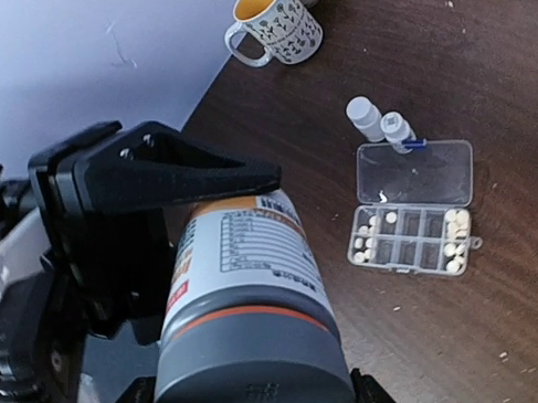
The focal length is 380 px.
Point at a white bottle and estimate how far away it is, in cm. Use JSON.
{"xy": [365, 115], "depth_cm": 38.6}
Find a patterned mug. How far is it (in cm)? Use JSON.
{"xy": [269, 11], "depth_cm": 46.1}
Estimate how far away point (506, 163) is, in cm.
32.1
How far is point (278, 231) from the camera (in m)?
0.121
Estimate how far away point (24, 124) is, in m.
0.581
